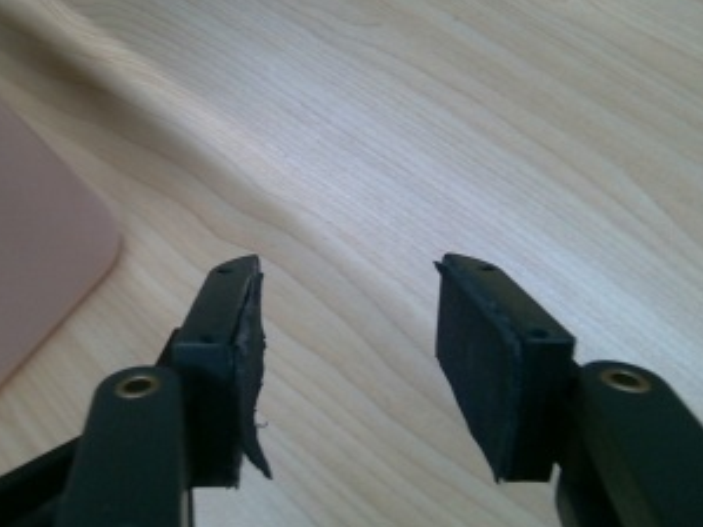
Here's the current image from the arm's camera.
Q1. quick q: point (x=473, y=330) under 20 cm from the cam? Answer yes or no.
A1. yes

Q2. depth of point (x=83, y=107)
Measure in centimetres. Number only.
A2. 23

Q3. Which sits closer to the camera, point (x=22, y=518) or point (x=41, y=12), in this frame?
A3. point (x=22, y=518)

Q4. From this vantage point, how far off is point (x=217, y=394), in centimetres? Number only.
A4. 7

